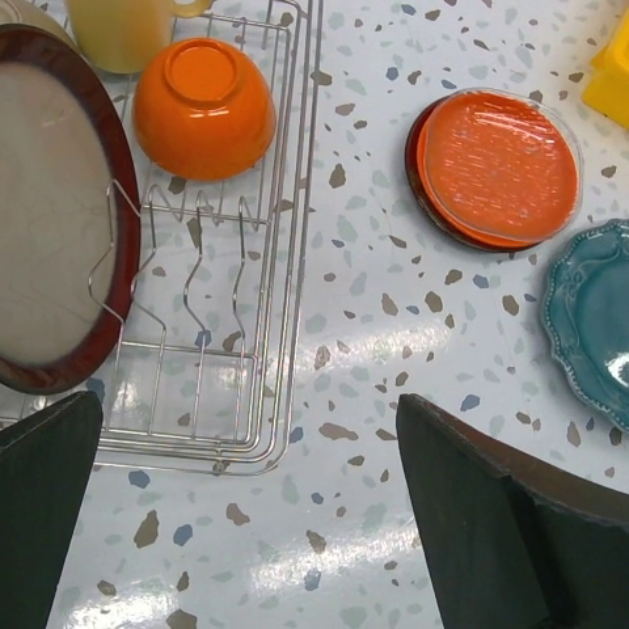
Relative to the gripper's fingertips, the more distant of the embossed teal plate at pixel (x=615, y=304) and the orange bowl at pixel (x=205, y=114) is the embossed teal plate.
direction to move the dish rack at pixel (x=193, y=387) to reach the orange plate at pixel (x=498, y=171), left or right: right
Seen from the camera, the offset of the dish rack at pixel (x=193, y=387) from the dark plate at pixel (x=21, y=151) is 0.076 meters to the right, 0.144 meters down and 0.116 meters forward.
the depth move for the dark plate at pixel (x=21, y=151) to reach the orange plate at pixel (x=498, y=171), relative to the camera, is farther
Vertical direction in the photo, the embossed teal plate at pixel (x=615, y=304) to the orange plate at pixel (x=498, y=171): up.
